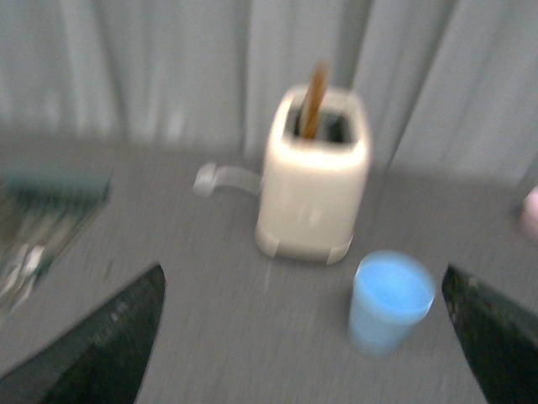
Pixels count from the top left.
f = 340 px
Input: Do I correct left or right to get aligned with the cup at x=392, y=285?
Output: right
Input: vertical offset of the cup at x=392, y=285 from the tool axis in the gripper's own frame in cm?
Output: 20.6 centimetres down
